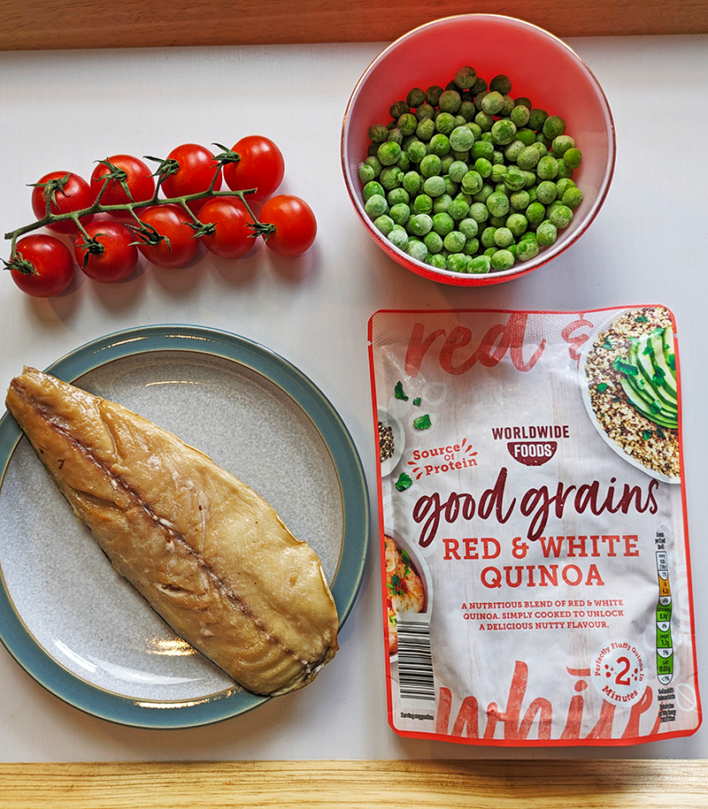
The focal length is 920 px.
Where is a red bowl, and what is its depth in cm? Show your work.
Location: (490, 59)
Opposite edges: (355, 88), (612, 139)
Size in the image = sqrt((612 - 355)^2 + (139 - 88)^2) = 262 px
True size: about 11.6 cm
Depth = focal length * true size / size in the image = 920 * 11.6 / 262 = 40.7 cm
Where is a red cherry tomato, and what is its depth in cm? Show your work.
Location: (42, 266)
Opposite edges: (15, 245), (66, 286)
Size in the image = sqrt((66 - 15)^2 + (286 - 245)^2) = 65 px
True size: about 3.1 cm
Depth = focal length * true size / size in the image = 920 * 3.1 / 65 = 43.9 cm
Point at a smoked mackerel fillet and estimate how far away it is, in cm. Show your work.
Location: (184, 536)
Opposite edges: (17, 377), (322, 666)
Size in the image = sqrt((322 - 17)^2 + (666 - 377)^2) = 420 px
True size: about 18.8 cm
Depth = focal length * true size / size in the image = 920 * 18.8 / 420 = 41.2 cm
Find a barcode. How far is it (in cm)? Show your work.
Location: (415, 660)
Opposite edges: (411, 621), (419, 698)
Size in the image = sqrt((419 - 411)^2 + (698 - 621)^2) = 77 px
True size: about 3.6 cm
Depth = focal length * true size / size in the image = 920 * 3.6 / 77 = 43.0 cm
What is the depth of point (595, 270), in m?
0.445
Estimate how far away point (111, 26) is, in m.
0.448
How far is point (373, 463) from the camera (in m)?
0.440
